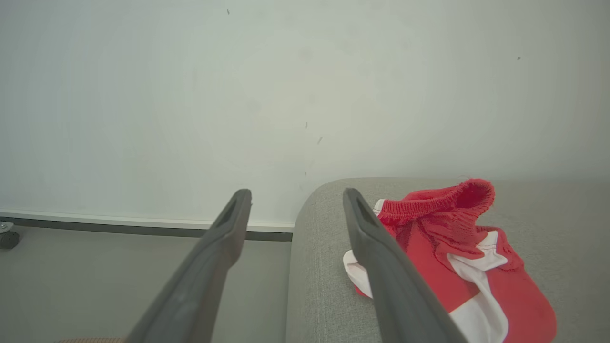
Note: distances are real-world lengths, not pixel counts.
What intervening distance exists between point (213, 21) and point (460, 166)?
60.0 cm

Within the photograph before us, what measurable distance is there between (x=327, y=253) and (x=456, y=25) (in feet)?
1.462

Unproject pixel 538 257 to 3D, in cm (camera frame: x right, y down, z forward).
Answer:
(27.1, 7.8, 25.5)

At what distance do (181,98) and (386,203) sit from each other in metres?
0.466

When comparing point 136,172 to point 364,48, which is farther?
point 136,172

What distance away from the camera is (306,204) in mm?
445

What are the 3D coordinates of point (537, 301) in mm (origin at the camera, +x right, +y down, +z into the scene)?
(187, 89, 175)

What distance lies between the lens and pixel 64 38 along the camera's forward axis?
1.375ft

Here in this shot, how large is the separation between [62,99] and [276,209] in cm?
55.1

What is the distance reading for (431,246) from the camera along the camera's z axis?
22.3cm

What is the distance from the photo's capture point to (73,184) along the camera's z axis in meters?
0.616

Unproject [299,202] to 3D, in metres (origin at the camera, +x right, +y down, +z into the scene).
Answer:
(-0.015, 0.031, 0.621)

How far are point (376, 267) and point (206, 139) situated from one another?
21.21 inches

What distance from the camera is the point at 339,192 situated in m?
0.397

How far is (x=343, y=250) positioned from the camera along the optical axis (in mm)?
297

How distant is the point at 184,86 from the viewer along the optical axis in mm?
466

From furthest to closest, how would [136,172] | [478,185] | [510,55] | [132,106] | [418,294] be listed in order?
[136,172] → [132,106] → [510,55] → [478,185] → [418,294]

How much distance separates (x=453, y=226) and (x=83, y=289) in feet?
2.720

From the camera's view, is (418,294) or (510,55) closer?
(418,294)

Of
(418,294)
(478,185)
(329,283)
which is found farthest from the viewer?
(329,283)

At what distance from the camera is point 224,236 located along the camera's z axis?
0.275 feet

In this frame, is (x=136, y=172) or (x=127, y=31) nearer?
(x=127, y=31)

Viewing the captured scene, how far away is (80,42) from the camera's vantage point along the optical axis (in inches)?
16.68
